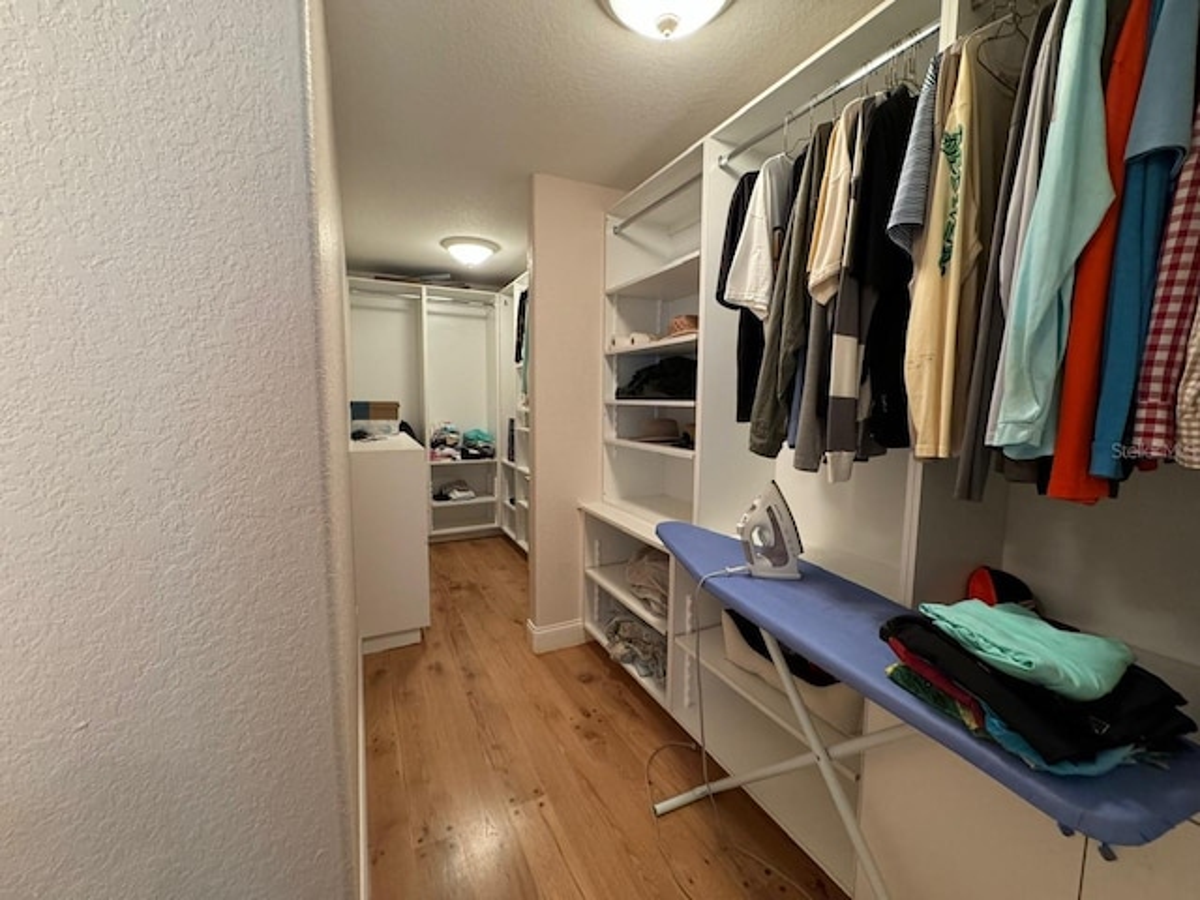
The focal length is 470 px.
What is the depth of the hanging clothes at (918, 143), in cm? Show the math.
Endpoints: (940, 53), (894, 244)
True span ≈ 36.7 cm
Span in the image = √((940 - 894)² + (244 - 53)²) = 196 px
Depth = focal length · true span / span in the image = 470 · 36.7 / 196 = 88.0 cm
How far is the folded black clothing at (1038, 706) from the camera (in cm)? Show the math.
Endpoints: (896, 656), (1195, 726)
True span ≈ 38.0 cm
Span in the image = √((1195 - 896)² + (726 - 656)²) = 307 px
Depth = focal length · true span / span in the image = 470 · 38.0 / 307 = 58.2 cm
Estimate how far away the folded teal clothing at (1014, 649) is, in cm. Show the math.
Endpoints: (919, 606), (1120, 679)
True span ≈ 28.1 cm
Span in the image = √((1120 - 919)² + (679 - 606)²) = 214 px
Depth = focal length · true span / span in the image = 470 · 28.1 / 214 = 61.7 cm
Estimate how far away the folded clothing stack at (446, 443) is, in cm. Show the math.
Endpoints: (446, 422), (446, 458)
True span ≈ 31.4 cm
Span in the image = 458 - 422 = 36 px
Depth = focal length · true span / span in the image = 470 · 31.4 / 36 = 409.9 cm
